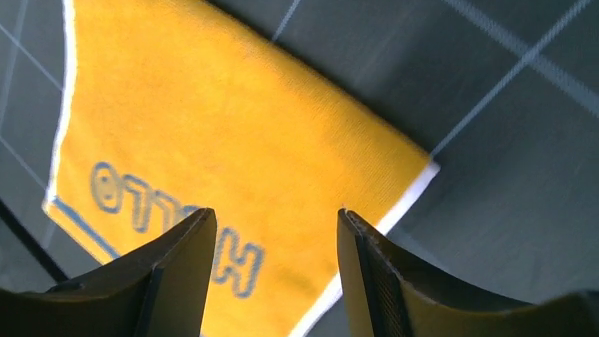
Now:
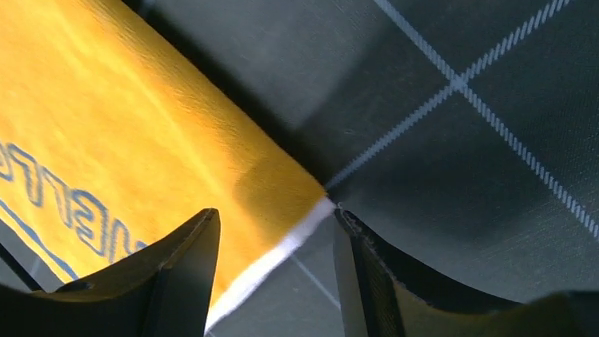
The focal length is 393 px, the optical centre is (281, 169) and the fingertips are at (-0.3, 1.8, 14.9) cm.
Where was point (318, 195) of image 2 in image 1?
[423, 165]
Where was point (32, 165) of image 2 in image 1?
[144, 191]
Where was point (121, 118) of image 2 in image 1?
[243, 130]
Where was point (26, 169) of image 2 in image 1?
[137, 196]
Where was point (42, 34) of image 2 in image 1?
[182, 71]
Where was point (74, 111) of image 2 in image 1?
[197, 132]
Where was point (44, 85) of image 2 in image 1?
[172, 115]
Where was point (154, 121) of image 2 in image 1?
[276, 126]
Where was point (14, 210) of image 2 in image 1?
[111, 243]
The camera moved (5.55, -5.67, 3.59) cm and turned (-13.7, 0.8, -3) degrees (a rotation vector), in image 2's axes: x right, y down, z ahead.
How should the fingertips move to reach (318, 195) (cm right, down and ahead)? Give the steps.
In image 1: (423, 165)
Lens distortion: small
Corrected for the turn = (423, 165) rotated by (13.7, -0.8, 3) degrees = (423, 77)
Disparity in y = 77 - 195 = -118 px
Pixels from centre = 77 - 169 = -92 px
Depth = (focal length × move down - pixels from centre × move ahead) / disparity = (393 × (-5.67) - (-92) × 3.59) / (-118) = (-2228.31 - (-330.28)) / (-118) = -1898.03 / (-118) = 16.1 cm
Right of the camera = (x - centre x) × depth / focal length = (318 - 281) × 16.1 / 393 = 1.5 cm
Down from the camera = (y - centre y) × depth / focal length = (195 - 169) × 16.1 / 393 = 1.1 cm
Offset = (right, down, depth) - fingertips = (1.5, 1.1, 16.1) - (-0.3, 1.8, 14.9) = (1.8, -0.7, 1.2) cm
Between the fingers? maybe
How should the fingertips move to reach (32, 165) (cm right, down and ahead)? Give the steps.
In image 1: (144, 191)
Lens distortion: small
Corrected for the turn = (144, 191) rotated by (13.7, -0.8, 3) degrees = (137, 89)
Disparity in x = 137 - 32 = 105 px
Pixels from centre = 137 - 281 = -144 px
Depth = (focal length × move right - pixels from centre × move ahead) / disparity = (393 × 5.55 - (-144) × 3.59) / 105 = (2181.15 - (-516.96)) / 105 = 2698.11 / 105 = 25.7 cm
Right of the camera ≈ -16.5 cm
Down from the camera ≈ -0.3 cm
Offset = (right, down, depth) - fingertips = (-16.5, -0.3, 25.7) - (-0.3, 1.8, 14.9) = (-16.2, -2.1, 10.8) cm
Between the fingers? no
